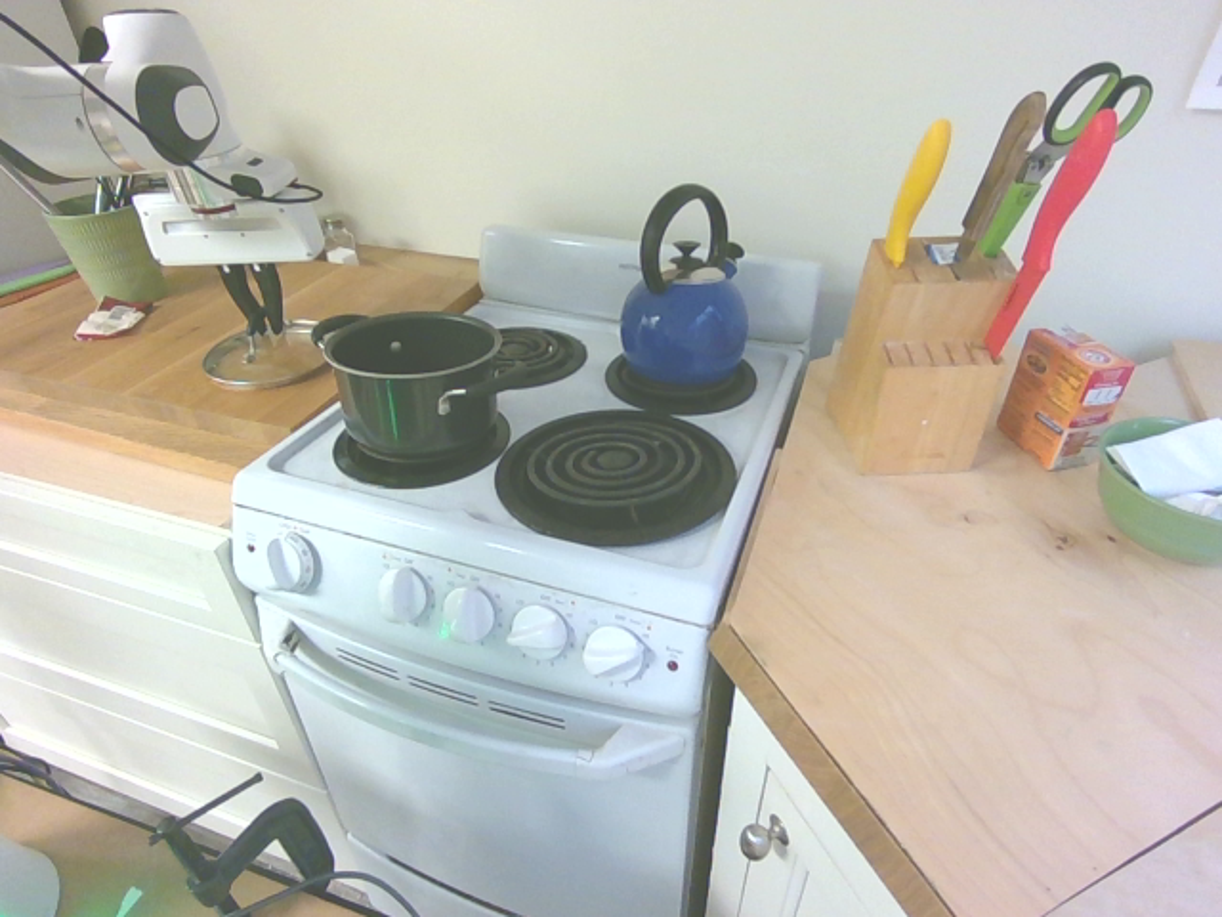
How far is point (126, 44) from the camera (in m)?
0.675
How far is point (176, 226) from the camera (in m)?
0.839
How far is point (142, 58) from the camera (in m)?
0.668
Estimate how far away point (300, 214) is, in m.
0.818
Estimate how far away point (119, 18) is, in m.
0.690
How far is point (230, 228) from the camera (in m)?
0.833
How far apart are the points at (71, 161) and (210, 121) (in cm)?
12.6
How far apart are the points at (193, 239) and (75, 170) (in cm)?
15.6
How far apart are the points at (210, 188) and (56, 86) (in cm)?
15.1
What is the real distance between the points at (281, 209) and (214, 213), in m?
0.075
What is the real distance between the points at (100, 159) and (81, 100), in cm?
5.0
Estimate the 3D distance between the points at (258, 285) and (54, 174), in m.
0.220
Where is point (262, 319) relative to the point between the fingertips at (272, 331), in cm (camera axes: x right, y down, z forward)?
-1.0, -1.4, -0.4
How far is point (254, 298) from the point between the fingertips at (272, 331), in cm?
4.3
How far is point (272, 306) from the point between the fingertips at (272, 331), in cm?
4.5
